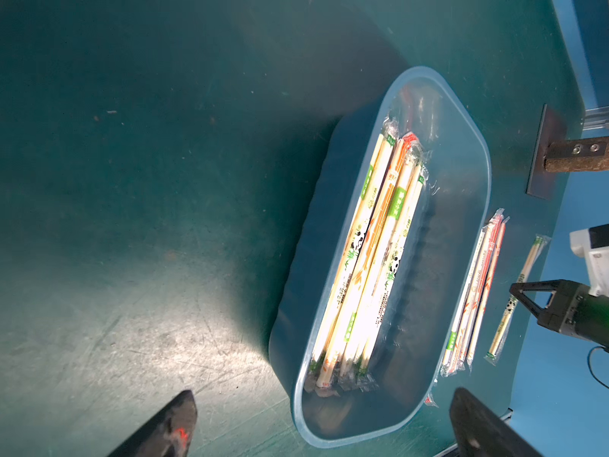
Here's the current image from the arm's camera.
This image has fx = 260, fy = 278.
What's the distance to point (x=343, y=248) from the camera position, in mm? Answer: Its depth is about 143mm.
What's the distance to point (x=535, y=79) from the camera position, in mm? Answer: Its depth is about 372mm.
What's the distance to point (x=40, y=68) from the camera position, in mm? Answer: Its depth is about 123mm.
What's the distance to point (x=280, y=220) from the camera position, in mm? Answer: Its depth is about 192mm.
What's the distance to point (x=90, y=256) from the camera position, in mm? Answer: Its depth is about 140mm.
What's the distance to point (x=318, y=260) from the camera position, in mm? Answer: Its depth is about 158mm.
